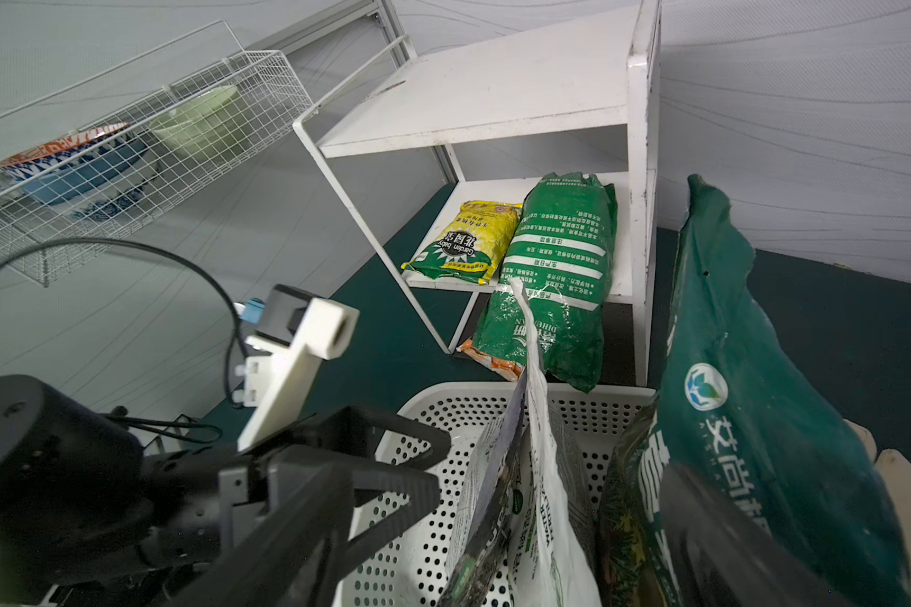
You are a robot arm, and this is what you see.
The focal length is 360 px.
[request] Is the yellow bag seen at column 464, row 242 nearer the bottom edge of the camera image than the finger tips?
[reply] no
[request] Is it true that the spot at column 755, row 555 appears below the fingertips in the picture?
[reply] yes
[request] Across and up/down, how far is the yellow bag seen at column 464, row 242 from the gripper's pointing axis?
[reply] 40 mm left, then 54 mm down
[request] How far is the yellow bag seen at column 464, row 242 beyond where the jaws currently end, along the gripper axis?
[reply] 323 mm
